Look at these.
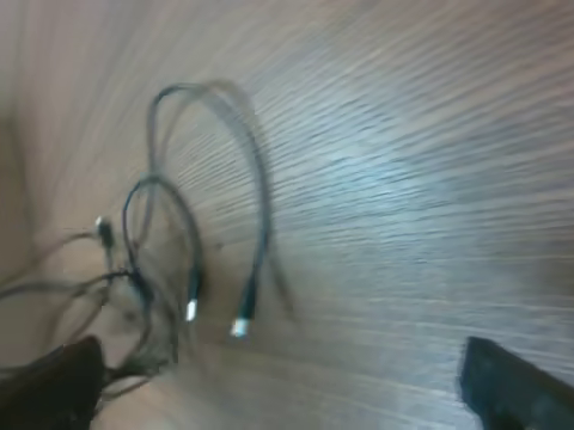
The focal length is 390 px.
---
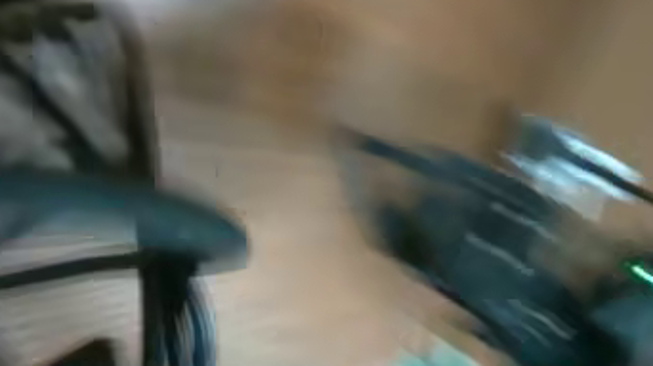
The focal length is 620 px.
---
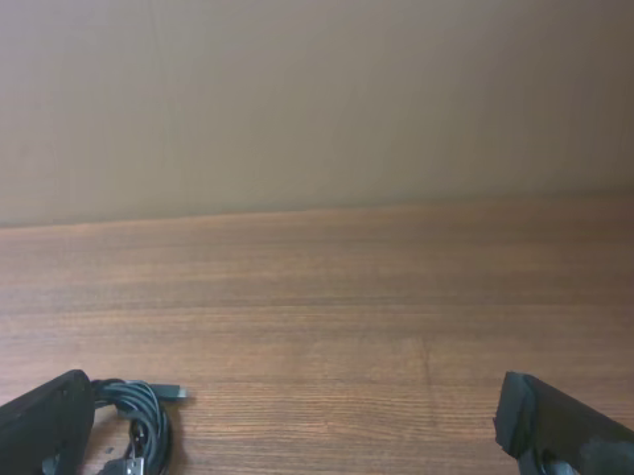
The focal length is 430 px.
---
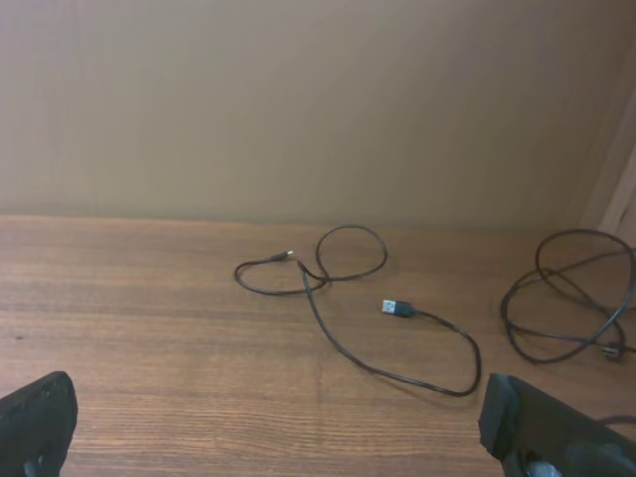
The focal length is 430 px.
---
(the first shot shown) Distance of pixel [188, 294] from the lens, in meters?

0.282

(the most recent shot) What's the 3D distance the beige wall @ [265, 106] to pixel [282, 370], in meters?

0.356

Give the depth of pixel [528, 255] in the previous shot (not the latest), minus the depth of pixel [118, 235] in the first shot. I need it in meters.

0.085

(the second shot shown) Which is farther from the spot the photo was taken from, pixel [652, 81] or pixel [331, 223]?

pixel [652, 81]

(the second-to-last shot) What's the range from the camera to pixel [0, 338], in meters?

0.408

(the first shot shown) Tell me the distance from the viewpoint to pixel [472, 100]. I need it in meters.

0.114

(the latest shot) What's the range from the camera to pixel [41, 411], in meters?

0.077

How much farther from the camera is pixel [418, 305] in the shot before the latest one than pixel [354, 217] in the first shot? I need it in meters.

0.252

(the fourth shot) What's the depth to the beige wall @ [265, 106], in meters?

0.568

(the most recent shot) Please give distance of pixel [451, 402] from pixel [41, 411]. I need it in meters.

0.329

